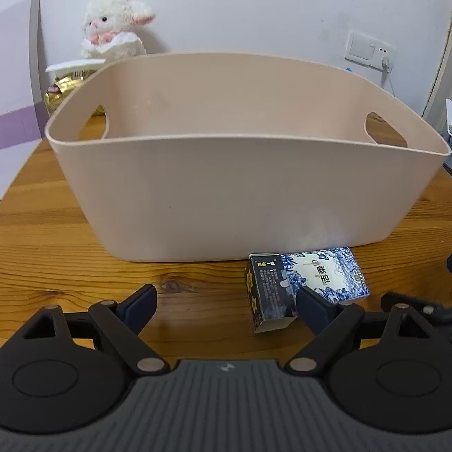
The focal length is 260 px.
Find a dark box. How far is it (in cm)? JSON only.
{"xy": [267, 291], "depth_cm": 16.6}
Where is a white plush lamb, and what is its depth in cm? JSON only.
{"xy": [114, 30], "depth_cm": 36.3}
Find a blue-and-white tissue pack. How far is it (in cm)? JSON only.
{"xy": [328, 273], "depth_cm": 17.9}
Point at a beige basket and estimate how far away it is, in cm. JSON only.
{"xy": [227, 194], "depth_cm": 13.7}
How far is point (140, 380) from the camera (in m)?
0.052
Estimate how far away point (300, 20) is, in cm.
47.1
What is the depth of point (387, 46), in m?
0.507
